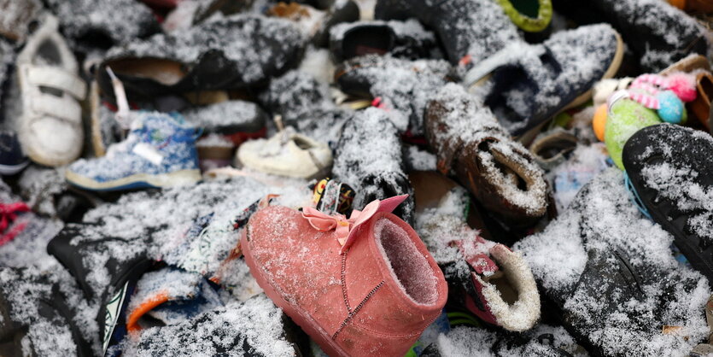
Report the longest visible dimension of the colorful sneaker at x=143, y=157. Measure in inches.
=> The span of the colorful sneaker at x=143, y=157 along its longest direction is 6.0 in.
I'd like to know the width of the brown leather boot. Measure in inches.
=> The brown leather boot is approximately 2.5 in in width.
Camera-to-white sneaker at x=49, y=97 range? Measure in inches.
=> The z-distance from the camera to the white sneaker at x=49, y=97 is 27.8 in.
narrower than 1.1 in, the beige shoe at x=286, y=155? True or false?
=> false
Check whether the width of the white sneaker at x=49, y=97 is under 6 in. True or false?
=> true
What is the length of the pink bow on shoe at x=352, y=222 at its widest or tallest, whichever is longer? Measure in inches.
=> Lengthwise, the pink bow on shoe at x=352, y=222 comes in at around 3.1 in.
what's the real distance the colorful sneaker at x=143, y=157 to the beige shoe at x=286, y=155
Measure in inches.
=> Between the colorful sneaker at x=143, y=157 and the beige shoe at x=286, y=155, the distance is 6.5 in.
